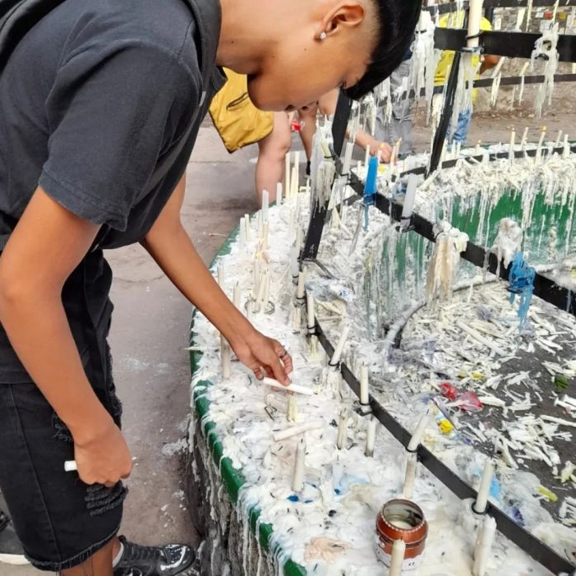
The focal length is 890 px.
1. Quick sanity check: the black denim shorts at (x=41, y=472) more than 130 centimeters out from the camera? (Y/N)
Y
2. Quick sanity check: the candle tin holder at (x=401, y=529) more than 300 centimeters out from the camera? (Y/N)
N
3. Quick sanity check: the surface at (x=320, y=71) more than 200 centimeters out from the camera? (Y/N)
N
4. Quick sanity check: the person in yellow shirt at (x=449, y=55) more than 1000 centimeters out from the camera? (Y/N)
N
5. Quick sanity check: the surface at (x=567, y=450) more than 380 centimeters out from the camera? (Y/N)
N
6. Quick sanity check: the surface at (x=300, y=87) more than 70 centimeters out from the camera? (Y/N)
Y
